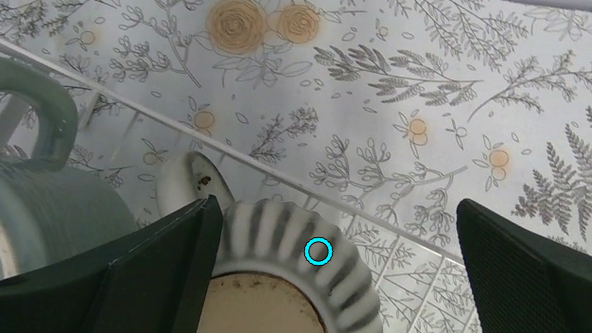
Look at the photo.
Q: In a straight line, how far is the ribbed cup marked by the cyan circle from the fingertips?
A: 20 mm.
